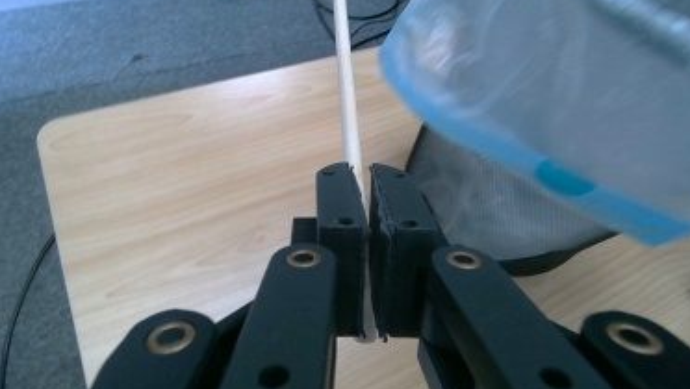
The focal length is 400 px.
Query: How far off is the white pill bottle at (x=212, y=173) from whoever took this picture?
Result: I don't see the white pill bottle anywhere in the frame.
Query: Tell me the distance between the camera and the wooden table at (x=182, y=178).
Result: 0.393 m.
